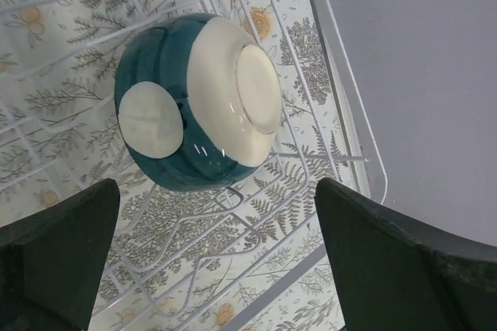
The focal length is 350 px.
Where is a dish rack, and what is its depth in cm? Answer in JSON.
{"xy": [2, 132], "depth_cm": 23.0}
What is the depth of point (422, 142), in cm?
38.8
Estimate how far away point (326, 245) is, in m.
0.136
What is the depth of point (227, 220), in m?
0.322
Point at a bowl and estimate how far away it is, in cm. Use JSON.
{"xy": [197, 87], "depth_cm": 17.5}
